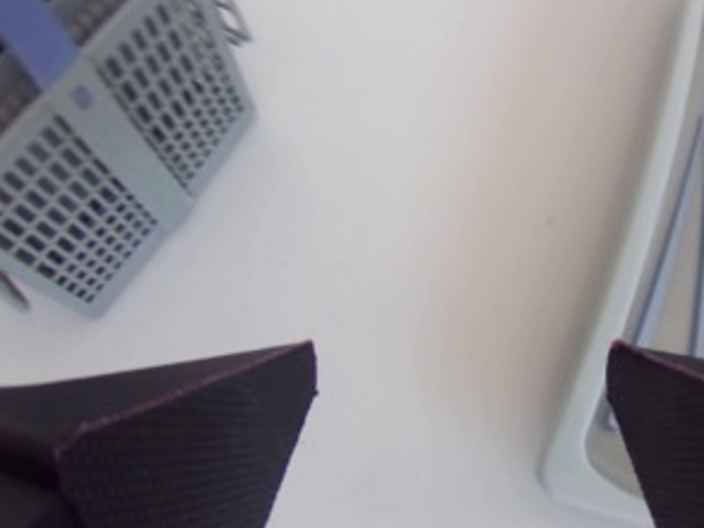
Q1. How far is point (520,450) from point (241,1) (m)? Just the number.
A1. 0.314

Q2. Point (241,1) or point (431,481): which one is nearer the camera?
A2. point (431,481)

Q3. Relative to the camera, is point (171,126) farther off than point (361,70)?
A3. no

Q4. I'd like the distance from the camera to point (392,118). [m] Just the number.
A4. 0.276

